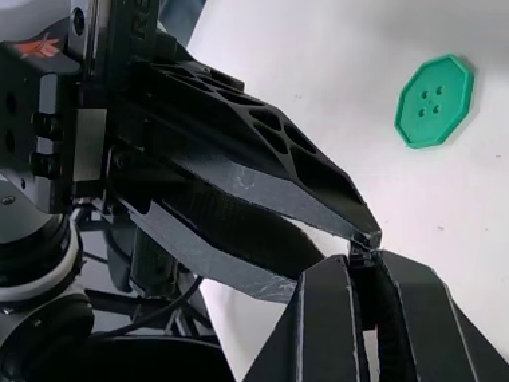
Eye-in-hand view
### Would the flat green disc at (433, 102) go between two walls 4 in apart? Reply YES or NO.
YES.

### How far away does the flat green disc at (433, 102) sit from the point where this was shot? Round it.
25 cm.

